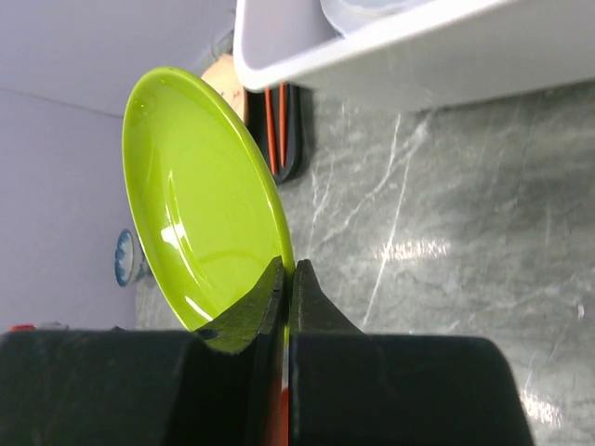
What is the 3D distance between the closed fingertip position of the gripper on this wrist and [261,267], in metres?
0.03

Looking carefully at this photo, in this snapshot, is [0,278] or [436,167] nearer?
[436,167]

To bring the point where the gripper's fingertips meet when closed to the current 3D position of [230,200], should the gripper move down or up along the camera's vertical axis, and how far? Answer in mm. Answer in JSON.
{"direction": "up", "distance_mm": 29}

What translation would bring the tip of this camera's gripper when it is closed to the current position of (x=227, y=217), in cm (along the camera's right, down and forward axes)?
(-3.5, -2.0, 4.1)

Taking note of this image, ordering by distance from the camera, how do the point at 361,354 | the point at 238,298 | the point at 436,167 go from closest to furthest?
the point at 361,354 < the point at 238,298 < the point at 436,167

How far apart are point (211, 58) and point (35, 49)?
0.32 m

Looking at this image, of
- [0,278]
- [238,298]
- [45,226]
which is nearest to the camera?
[238,298]

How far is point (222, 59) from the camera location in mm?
568

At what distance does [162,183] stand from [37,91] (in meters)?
0.78

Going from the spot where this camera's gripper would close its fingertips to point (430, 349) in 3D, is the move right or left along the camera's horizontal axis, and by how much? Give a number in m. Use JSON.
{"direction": "right", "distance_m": 0.017}

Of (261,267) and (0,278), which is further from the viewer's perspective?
(0,278)

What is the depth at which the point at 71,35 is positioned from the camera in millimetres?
624

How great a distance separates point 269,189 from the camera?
0.405 feet

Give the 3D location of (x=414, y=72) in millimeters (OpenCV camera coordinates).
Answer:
(65, -89, 216)

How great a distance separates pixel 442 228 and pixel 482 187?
0.04m

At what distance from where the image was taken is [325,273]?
0.41 m

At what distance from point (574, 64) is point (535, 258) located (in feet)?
0.42

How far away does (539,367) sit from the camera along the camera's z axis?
249 millimetres

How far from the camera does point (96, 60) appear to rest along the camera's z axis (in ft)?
2.28

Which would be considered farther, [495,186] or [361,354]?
[495,186]

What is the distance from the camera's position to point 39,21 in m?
0.59

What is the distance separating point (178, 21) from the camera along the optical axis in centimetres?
60.6

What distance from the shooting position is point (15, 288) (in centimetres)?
72.3

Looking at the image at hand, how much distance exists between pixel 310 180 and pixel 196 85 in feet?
1.00

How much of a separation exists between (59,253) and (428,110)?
80.2 centimetres

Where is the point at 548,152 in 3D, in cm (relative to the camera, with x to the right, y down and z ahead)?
(17.3, -4.8, 25.6)

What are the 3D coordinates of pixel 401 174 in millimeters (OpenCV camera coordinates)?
(91, -44, 345)
